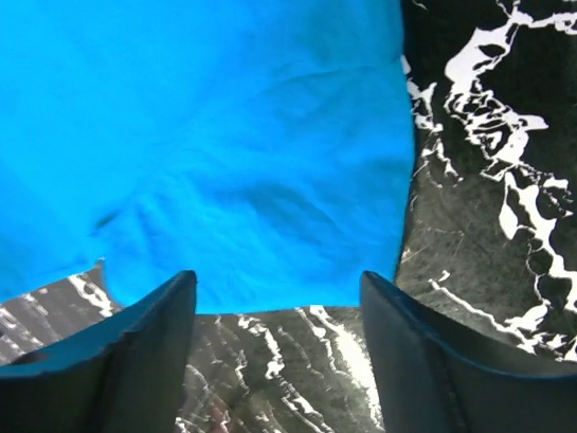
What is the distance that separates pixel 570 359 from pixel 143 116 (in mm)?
242

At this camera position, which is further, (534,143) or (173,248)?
(173,248)

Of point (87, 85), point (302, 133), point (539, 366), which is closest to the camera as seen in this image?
point (539, 366)

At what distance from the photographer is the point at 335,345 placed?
0.825 ft

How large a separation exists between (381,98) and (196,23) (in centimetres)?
8.5

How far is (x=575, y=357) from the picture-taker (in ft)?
0.636

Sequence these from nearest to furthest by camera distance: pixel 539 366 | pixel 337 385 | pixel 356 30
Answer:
pixel 539 366
pixel 356 30
pixel 337 385

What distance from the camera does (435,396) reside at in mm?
79

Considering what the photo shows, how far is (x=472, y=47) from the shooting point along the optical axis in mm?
147

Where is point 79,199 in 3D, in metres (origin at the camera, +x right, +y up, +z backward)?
(-0.137, 0.011, -0.269)

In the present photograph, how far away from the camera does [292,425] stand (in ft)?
1.035

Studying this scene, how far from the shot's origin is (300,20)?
159mm

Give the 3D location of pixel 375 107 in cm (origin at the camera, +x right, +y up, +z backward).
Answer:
(3.5, 4.4, -16.8)

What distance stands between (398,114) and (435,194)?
0.039m

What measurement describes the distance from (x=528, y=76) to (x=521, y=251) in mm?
73

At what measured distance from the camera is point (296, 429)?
1.038 ft

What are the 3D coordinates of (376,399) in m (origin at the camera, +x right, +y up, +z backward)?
(0.056, -0.118, -0.263)

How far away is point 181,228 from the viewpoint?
0.790ft

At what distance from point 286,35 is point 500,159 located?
9.6 cm

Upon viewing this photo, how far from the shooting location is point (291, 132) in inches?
7.28

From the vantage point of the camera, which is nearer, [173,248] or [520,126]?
[520,126]

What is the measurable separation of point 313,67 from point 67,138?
0.535ft

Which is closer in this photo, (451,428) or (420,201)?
(451,428)
